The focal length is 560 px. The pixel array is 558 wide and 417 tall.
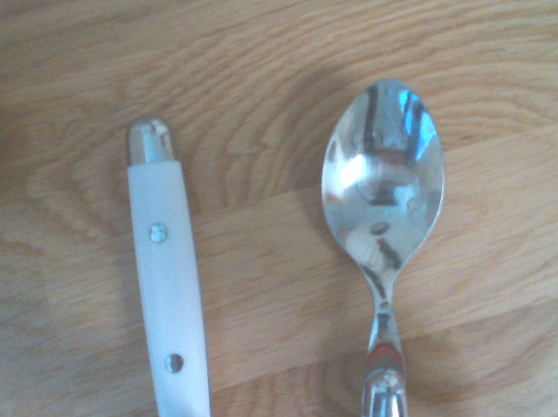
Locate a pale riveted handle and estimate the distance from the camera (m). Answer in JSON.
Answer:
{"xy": [165, 284], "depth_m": 0.149}

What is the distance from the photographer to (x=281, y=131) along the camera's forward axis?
0.554ft

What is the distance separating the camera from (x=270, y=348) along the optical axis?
165mm

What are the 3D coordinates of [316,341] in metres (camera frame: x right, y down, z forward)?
(0.011, 0.039, 0.166)

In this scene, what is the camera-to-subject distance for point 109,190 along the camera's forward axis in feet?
0.54

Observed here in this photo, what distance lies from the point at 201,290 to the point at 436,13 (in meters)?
0.11

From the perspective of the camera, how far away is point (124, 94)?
167mm

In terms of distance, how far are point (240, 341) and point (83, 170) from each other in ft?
0.22

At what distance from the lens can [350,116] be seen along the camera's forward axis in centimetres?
15.4

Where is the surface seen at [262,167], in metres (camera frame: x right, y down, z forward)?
(-0.005, -0.012, 0.168)

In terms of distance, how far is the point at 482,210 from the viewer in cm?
17.1

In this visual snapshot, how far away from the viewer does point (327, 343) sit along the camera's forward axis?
0.17 metres

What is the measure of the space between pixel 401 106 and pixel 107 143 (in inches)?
3.36

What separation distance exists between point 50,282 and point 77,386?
0.03 meters

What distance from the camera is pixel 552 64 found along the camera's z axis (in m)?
0.17
